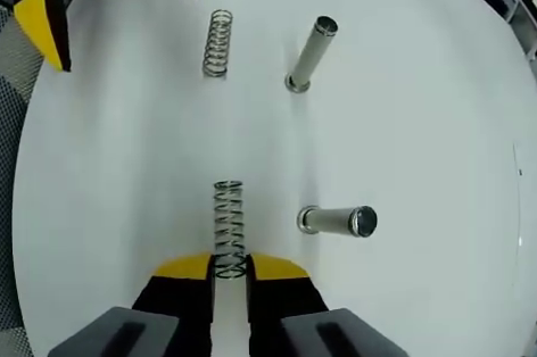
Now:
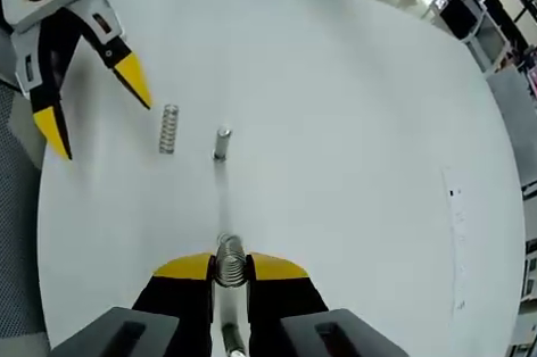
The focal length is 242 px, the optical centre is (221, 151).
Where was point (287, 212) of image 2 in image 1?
[388, 172]
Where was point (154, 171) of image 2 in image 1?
[194, 101]
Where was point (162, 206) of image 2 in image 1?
[206, 156]
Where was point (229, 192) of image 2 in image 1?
[313, 138]
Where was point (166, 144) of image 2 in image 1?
[213, 64]
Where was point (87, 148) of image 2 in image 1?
[93, 77]
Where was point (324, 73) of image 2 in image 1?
[400, 12]
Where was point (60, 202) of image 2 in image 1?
[48, 154]
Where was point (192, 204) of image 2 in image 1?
[257, 153]
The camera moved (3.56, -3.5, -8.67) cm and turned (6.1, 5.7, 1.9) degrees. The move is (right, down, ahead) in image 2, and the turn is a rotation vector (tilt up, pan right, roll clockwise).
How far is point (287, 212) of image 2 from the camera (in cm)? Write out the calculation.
Match in image 1: (388, 172)
Lens distortion: too large to triangulate
Depth ≈ 23.3 cm
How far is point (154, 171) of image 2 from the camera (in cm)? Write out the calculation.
Match in image 1: (194, 101)
Lens distortion: small
Without the rotation = (194, 101) rotated by (-6.1, -5.7, -1.9) degrees = (169, 128)
Shift in y = 128 - 171 = -43 px
Pixels from centre = 128 - 151 = -23 px
Depth = (focal length * move down - pixels from centre * move ahead) / shift = (242 * (-3.5) - (-23) * (-8.67)) / (-43) = (-847 - 199.41) / (-43) = -1046.41 / (-43) = 24.3 cm
